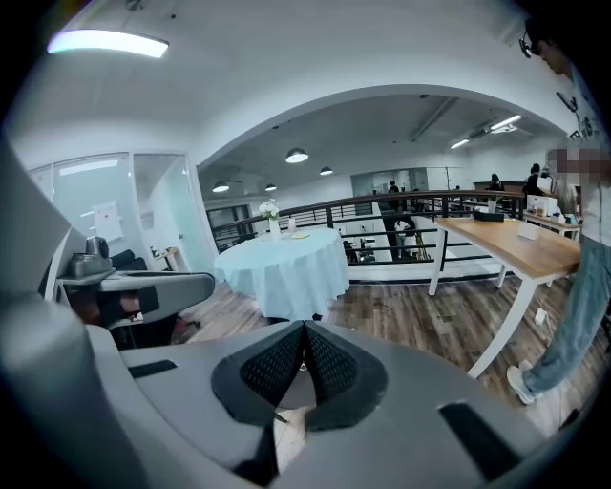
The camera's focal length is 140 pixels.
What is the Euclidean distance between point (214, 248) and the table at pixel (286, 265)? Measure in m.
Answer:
2.238
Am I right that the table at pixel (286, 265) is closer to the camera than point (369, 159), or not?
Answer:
Yes.
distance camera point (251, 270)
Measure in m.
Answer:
0.692
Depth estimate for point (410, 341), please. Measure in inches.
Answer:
31.1
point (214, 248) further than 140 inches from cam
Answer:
No.
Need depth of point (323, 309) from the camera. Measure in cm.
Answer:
82.7
